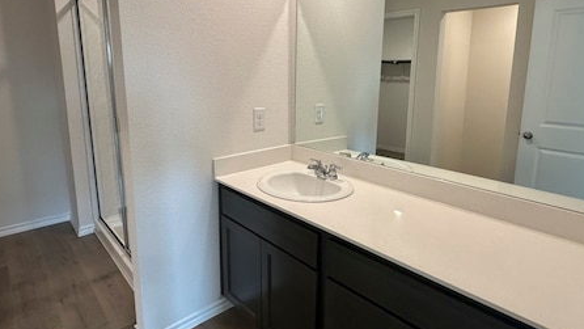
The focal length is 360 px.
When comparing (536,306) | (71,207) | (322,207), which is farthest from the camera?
(71,207)

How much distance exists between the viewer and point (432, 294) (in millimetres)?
1016

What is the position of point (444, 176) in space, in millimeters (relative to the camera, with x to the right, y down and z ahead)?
(661, 50, 1536)

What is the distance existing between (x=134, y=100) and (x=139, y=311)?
1.03m

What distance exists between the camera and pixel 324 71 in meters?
2.08

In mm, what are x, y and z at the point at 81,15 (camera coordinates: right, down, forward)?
(-1541, -1102, 2689)

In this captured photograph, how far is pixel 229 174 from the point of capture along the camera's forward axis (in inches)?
77.4

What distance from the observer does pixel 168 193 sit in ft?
5.84

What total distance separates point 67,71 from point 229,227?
1.86 metres

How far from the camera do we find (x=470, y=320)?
0.94m

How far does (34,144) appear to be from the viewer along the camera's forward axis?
3066 mm

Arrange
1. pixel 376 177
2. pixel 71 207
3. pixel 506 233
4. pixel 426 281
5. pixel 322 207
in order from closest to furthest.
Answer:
1. pixel 426 281
2. pixel 506 233
3. pixel 322 207
4. pixel 376 177
5. pixel 71 207

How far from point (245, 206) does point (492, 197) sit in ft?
3.52

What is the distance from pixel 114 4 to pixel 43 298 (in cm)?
179

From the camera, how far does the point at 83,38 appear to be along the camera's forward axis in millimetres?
2735

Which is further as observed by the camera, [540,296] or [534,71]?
[534,71]

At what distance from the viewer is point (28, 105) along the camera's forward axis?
298 cm

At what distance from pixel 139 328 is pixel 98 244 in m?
1.29

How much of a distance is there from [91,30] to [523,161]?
289 centimetres

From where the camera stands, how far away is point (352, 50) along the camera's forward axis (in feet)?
6.35

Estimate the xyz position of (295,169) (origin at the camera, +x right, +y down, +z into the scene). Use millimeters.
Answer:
(23, 28, 2049)

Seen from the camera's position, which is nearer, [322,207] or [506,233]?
[506,233]

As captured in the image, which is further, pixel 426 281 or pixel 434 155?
pixel 434 155
